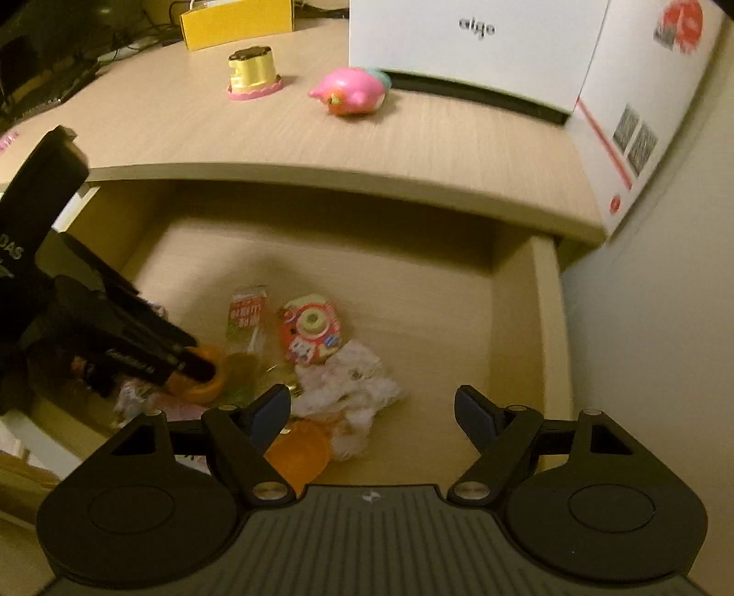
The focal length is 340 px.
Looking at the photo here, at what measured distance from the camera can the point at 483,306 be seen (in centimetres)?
29.6

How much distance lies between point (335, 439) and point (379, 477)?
4.3 centimetres

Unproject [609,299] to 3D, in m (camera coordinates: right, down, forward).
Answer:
(0.157, -0.005, 0.186)

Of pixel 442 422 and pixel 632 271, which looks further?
pixel 442 422

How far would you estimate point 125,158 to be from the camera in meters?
0.221

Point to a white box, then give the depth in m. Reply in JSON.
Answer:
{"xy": [477, 50], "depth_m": 0.224}

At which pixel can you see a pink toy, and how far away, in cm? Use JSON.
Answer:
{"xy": [350, 90], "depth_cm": 21.6}

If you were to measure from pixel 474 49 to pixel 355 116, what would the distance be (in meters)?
0.126

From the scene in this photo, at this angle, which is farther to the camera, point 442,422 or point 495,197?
point 442,422

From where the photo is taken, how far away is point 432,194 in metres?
0.205

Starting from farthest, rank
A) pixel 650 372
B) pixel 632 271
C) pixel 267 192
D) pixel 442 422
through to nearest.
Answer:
pixel 267 192 → pixel 442 422 → pixel 632 271 → pixel 650 372

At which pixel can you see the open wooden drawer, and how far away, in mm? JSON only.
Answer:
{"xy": [545, 321], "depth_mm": 183}

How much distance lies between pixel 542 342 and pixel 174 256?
344 mm

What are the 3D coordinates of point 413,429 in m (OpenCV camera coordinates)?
(0.031, 0.091, 0.241)

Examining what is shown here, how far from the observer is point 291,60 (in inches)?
13.28

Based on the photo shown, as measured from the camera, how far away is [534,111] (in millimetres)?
261

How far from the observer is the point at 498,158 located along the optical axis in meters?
0.219

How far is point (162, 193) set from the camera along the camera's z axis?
342mm

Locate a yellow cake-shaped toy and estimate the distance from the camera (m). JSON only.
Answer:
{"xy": [253, 74], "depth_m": 0.252}

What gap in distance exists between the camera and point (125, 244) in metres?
0.305

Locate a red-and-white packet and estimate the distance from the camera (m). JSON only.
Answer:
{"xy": [246, 310], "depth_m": 0.281}

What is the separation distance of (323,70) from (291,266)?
0.224 metres
